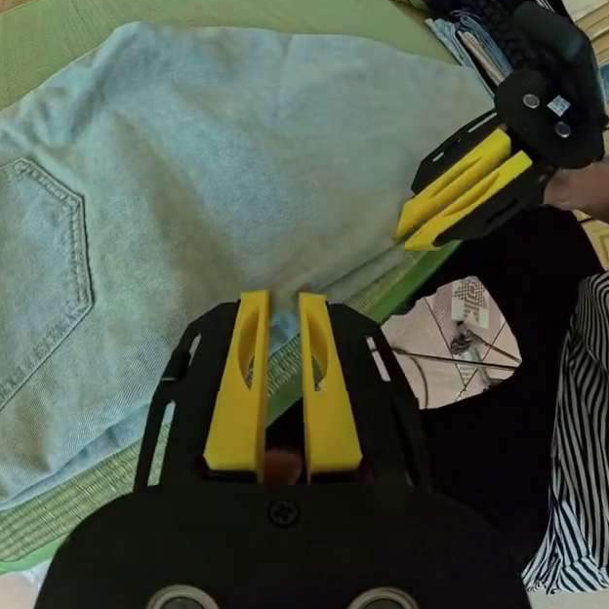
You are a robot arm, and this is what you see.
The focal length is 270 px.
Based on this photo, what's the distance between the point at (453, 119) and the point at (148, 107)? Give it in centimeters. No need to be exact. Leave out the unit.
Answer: 45
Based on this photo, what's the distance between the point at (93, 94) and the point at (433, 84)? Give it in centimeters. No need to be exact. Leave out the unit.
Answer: 52
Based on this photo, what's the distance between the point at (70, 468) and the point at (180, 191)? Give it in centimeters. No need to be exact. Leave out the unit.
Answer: 23
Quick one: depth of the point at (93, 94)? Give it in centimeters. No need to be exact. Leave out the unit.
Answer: 15
